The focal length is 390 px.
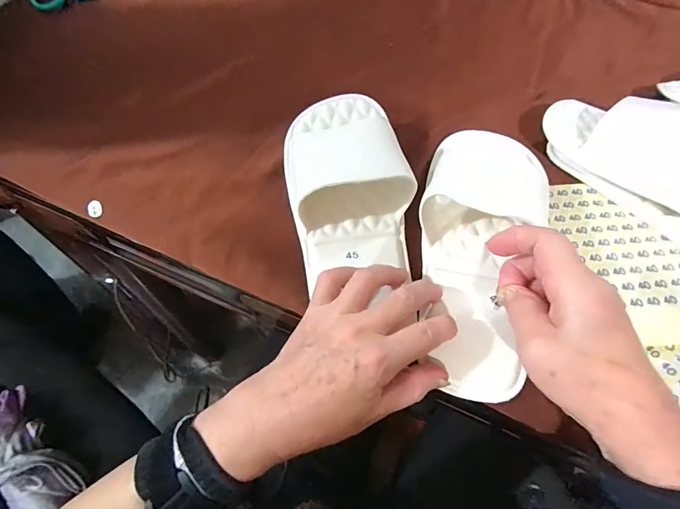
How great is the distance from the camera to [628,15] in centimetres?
52.4

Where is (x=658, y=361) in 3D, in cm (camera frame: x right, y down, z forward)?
(22.9, 7.7, 28.0)

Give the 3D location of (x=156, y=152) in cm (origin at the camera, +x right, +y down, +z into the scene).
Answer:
(-18.9, -10.5, 40.0)

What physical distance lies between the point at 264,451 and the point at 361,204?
19.4 cm

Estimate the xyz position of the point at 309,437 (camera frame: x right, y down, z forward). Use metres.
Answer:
(-0.018, 0.108, 0.229)

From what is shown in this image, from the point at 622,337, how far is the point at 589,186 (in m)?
0.22

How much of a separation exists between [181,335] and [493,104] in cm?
84.1

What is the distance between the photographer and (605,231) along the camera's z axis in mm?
339

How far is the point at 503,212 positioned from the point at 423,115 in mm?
179

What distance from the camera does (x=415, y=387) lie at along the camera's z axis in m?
0.25

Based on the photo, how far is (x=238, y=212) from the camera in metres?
0.36

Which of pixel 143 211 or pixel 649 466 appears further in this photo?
pixel 143 211

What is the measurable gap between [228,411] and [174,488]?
50 millimetres

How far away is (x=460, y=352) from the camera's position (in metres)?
0.28

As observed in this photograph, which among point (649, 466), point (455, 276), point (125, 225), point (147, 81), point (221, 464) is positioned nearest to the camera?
point (649, 466)

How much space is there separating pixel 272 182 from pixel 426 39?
304 mm

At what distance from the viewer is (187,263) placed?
336 mm

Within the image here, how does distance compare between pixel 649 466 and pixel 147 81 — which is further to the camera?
pixel 147 81

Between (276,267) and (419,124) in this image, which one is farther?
(419,124)

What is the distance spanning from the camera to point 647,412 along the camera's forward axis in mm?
186

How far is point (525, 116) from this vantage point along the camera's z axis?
1.366 ft

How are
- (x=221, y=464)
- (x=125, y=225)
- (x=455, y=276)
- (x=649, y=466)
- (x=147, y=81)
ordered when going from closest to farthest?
(x=649, y=466) → (x=221, y=464) → (x=455, y=276) → (x=125, y=225) → (x=147, y=81)

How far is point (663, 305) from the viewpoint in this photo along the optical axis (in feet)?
0.99
